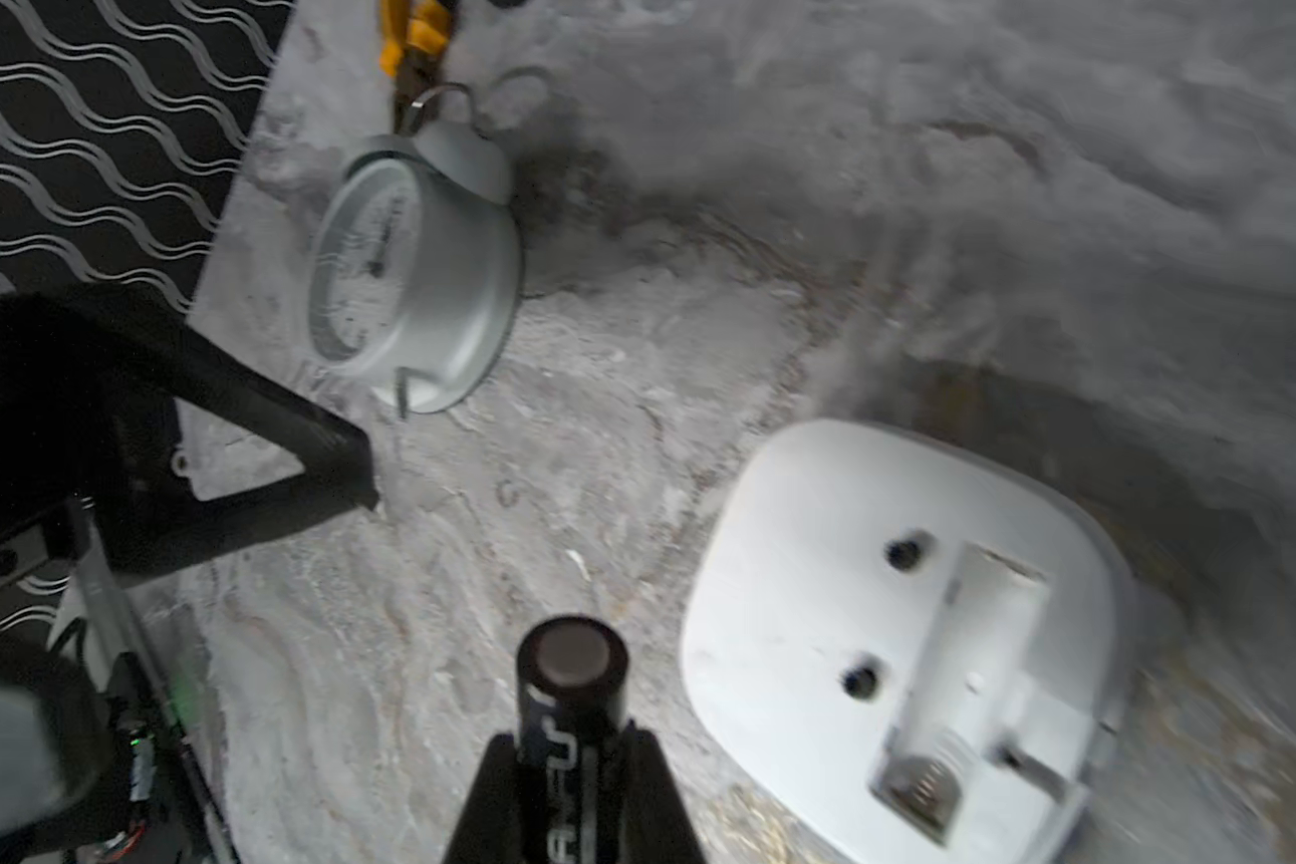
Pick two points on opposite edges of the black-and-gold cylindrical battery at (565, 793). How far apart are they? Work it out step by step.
Actual size ≈ 1.2 cm
Edge pixels: (519, 793), (621, 793)
Apparent size = 621 - 519 = 102 px
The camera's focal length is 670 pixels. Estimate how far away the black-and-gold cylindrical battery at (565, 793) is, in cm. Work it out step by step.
Distance = focal length · actual size / apparent size = 670 · 1.2 / 102 = 7.9 cm
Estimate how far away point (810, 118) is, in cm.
24.1
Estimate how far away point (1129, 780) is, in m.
0.152
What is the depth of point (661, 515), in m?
0.246
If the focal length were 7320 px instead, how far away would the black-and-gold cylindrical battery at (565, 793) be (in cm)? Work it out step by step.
Distance = focal length · actual size / apparent size = 7320 · 1.2 / 102 = 86.1 cm
